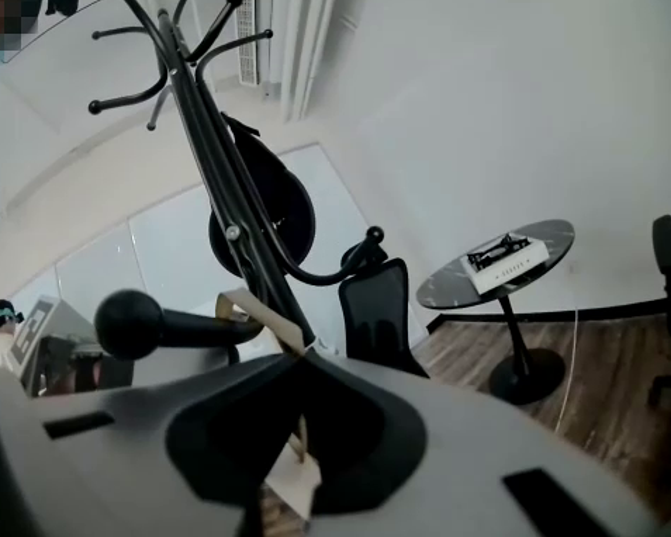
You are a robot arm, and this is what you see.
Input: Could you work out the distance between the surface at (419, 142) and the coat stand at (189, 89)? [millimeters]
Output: 1688
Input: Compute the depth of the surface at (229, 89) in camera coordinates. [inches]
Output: 70.1
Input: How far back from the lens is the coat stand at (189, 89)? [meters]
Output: 0.160
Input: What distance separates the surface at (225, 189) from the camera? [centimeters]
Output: 16.2
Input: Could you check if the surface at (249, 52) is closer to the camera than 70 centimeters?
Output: Nope
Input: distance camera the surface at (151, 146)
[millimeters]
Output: 1525
